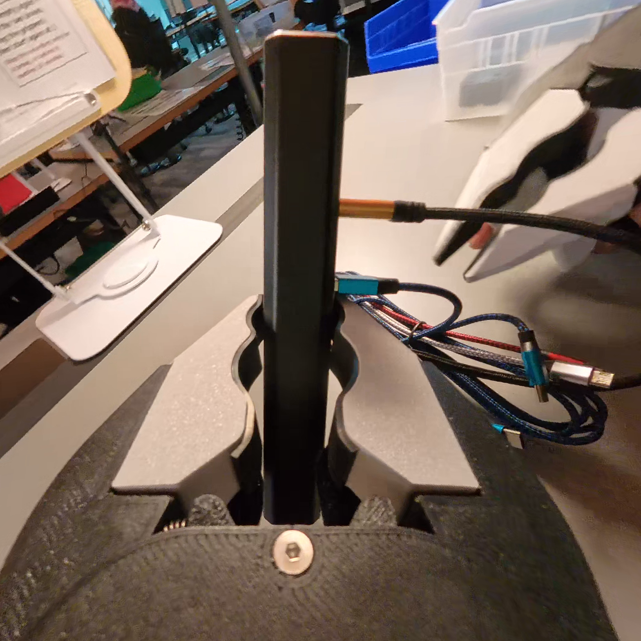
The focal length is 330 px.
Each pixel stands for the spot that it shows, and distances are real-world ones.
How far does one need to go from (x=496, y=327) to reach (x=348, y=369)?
168mm

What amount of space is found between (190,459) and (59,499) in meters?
0.02

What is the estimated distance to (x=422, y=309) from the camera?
0.26m

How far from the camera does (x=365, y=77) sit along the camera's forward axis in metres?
0.64

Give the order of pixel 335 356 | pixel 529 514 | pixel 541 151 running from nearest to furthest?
pixel 529 514 < pixel 335 356 < pixel 541 151

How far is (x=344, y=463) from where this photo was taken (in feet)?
0.24

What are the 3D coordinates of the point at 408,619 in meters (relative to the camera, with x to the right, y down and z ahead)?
(0.011, 0.040, 0.044)

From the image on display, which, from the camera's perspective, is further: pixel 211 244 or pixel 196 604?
pixel 211 244

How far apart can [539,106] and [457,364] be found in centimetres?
13.8

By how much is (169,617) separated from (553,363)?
0.548 ft

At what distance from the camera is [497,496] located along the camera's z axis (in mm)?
64

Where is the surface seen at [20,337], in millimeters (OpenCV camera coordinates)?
(-370, 22, 372)

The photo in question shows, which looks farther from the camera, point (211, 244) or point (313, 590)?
point (211, 244)

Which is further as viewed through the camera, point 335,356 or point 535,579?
point 335,356

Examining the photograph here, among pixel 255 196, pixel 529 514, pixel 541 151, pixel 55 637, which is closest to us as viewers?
pixel 55 637

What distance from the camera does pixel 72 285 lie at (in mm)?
411

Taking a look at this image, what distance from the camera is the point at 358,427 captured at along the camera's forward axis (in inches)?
2.98

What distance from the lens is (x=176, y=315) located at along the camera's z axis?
32.4cm

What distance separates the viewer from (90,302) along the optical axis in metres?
0.38

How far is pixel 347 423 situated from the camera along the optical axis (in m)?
0.08

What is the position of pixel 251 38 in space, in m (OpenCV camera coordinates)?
(-0.433, -1.704, 2.022)

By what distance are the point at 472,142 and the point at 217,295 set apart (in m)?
0.33

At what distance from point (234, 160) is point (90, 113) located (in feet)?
0.79
